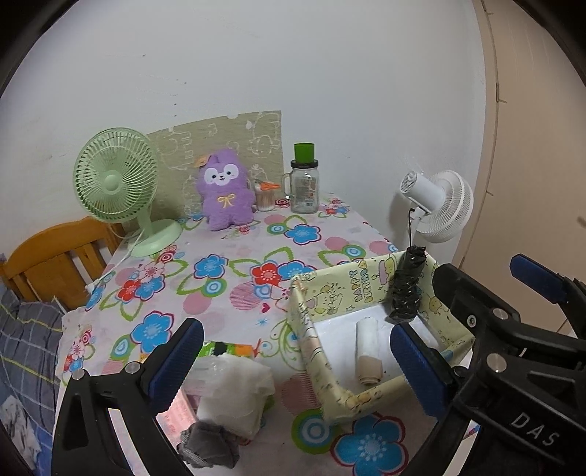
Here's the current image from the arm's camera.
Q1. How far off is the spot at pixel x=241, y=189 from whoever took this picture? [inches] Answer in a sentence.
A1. The spot at pixel x=241, y=189 lies at roughly 21.6 inches from the camera.

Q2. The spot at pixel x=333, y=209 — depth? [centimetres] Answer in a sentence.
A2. The estimated depth of the spot at pixel x=333, y=209 from the camera is 62.3 centimetres.

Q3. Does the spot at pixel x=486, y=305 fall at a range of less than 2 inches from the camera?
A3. no

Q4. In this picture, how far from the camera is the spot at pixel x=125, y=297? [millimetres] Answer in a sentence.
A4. Along the camera's viewing axis, the spot at pixel x=125, y=297 is 355 millimetres out.

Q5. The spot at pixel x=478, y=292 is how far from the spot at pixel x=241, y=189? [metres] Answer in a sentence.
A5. The actual distance between the spot at pixel x=241, y=189 and the spot at pixel x=478, y=292 is close to 0.557 metres.

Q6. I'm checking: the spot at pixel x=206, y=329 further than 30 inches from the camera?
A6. no

